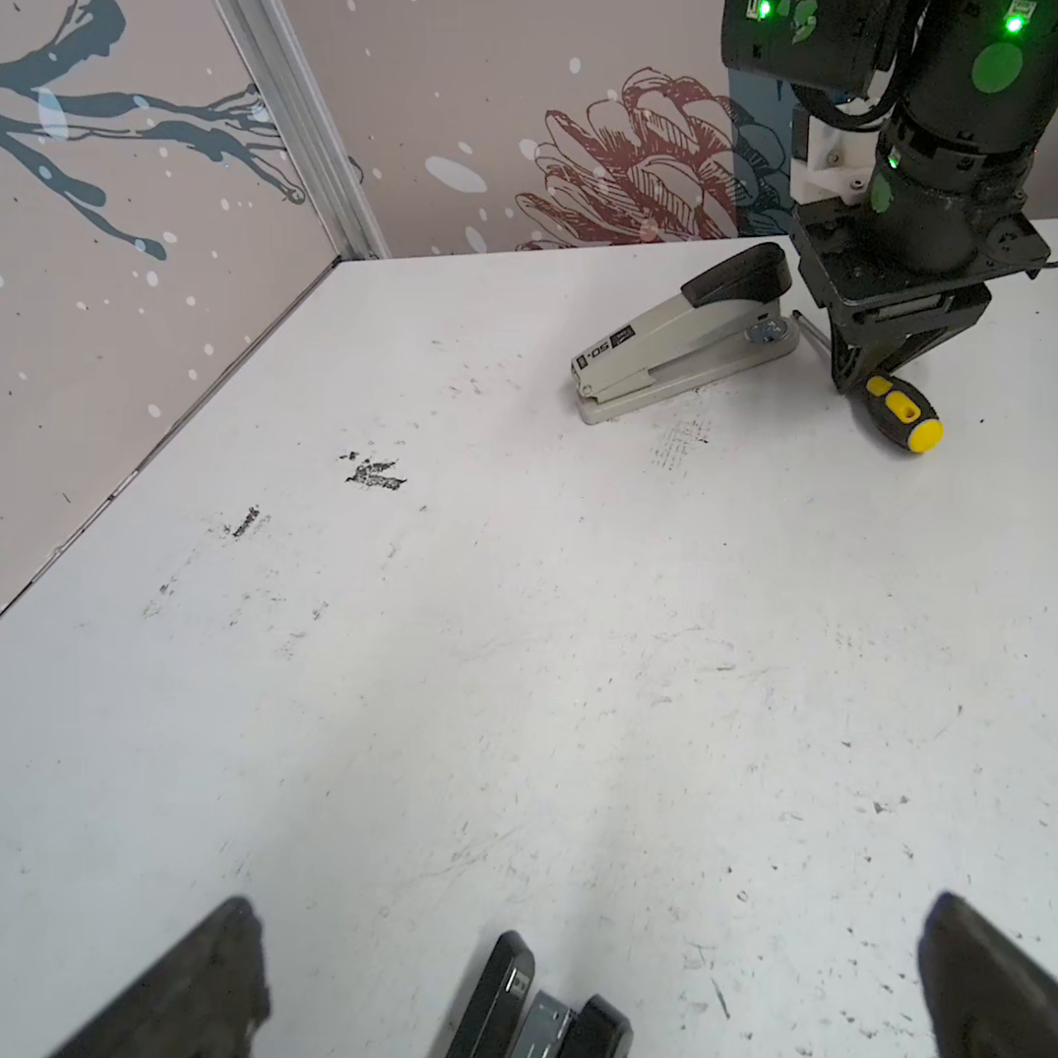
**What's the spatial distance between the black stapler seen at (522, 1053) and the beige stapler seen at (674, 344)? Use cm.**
About 34.7 centimetres

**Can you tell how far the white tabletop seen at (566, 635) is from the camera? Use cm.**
About 33.5 centimetres

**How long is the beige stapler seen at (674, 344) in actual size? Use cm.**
About 14.1 centimetres

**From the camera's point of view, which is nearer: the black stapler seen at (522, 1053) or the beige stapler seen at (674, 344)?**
The black stapler

